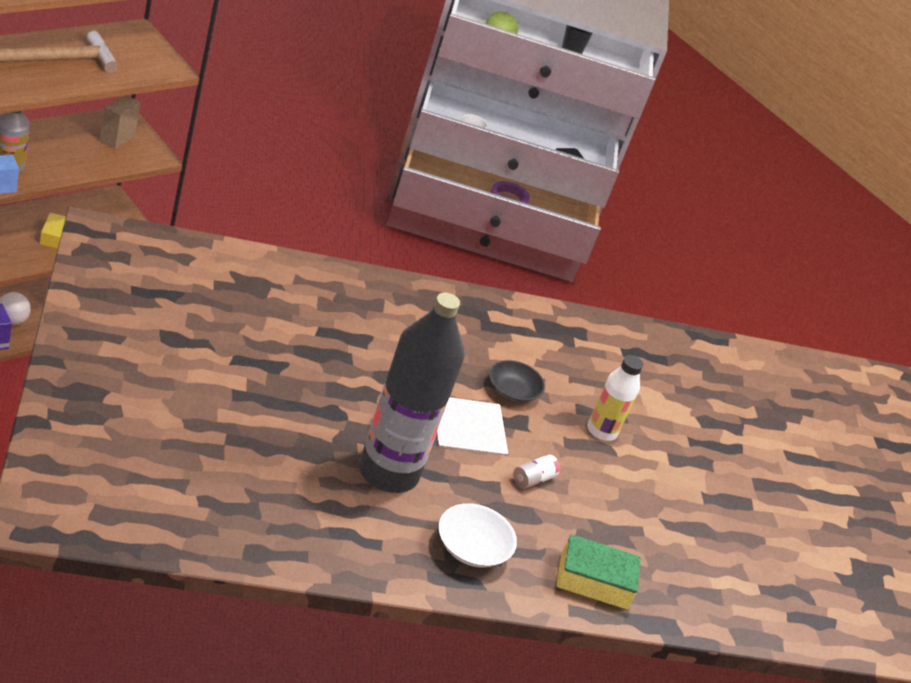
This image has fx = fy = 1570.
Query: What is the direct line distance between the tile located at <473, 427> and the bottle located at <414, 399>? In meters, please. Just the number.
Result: 0.27
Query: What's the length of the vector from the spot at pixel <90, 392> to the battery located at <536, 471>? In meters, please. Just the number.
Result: 0.63
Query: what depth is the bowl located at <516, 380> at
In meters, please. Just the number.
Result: 2.39
